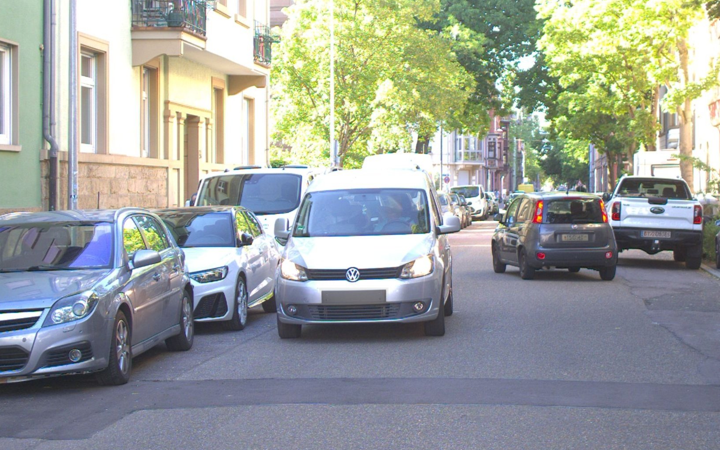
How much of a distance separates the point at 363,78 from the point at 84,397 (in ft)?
167

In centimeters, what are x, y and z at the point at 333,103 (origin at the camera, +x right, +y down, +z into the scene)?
(-103, -482, 6031)

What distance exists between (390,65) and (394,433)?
1996 inches

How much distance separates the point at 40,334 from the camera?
11.4 meters

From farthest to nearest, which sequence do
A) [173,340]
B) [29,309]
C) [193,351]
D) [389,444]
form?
[193,351] > [173,340] > [29,309] > [389,444]

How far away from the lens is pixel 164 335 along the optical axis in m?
13.4

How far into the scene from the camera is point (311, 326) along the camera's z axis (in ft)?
52.7

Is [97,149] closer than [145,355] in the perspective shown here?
No

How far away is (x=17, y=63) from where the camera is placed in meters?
22.8

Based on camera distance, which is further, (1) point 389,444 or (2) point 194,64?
(2) point 194,64

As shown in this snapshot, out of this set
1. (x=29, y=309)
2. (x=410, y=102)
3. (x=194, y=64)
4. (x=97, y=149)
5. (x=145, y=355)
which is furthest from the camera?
(x=410, y=102)

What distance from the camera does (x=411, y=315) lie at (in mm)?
15412

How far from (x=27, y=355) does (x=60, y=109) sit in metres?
13.2

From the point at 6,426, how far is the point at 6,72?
13474 millimetres

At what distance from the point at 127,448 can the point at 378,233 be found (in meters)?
8.91

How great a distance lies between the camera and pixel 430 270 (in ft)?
52.5

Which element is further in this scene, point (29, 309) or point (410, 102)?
point (410, 102)

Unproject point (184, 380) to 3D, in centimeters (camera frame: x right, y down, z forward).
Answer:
(-147, 129, 1266)

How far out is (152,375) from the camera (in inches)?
511

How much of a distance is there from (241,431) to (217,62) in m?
25.0

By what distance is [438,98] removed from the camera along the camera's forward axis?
2271 inches

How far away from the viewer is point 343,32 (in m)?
59.9

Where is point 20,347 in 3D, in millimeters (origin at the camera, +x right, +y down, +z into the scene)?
(-2558, 915, 11359)
